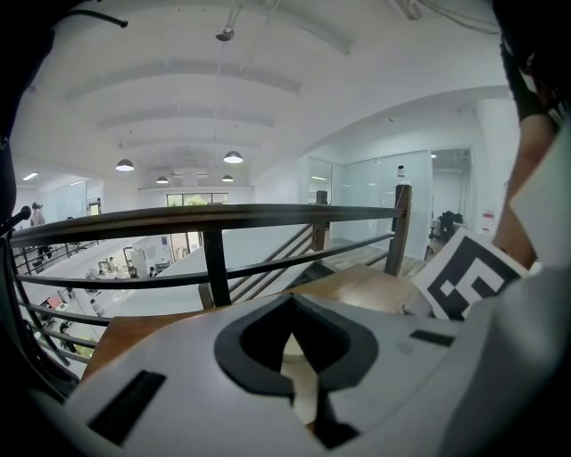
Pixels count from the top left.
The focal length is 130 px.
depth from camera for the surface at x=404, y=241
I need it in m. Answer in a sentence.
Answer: It's roughly 1.19m from the lens.
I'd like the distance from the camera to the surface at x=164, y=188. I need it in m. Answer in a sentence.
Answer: I'd estimate 4.39m.
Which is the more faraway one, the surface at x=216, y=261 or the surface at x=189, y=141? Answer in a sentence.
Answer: The surface at x=189, y=141 is deeper.
